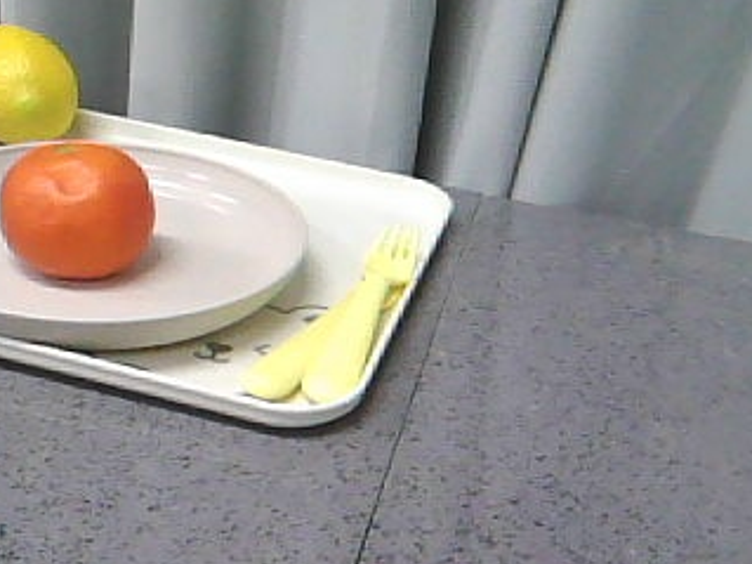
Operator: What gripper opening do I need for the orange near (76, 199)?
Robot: About 7 cm, judging by the image.
